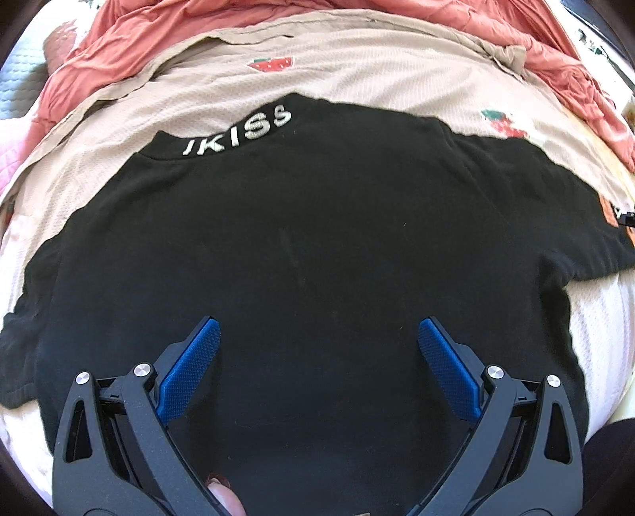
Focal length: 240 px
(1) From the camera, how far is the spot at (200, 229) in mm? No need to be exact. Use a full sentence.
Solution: The z-distance from the camera to the spot at (200, 229) is 136 mm.
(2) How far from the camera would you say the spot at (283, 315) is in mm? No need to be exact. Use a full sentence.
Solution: Measured from the camera, the spot at (283, 315) is 115 mm away.
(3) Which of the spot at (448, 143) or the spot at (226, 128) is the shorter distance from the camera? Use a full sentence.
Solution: The spot at (448, 143) and the spot at (226, 128) differ in depth, and the closer of them is the spot at (448, 143).
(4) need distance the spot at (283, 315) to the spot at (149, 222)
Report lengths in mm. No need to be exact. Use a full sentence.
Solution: The vector from the spot at (283, 315) to the spot at (149, 222) has a length of 116 mm.
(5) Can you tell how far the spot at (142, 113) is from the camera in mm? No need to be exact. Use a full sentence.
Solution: From where the picture was taken, the spot at (142, 113) is about 206 mm away.
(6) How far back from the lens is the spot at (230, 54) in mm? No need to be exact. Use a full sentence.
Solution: Relative to the camera, the spot at (230, 54) sits at a depth of 261 mm.
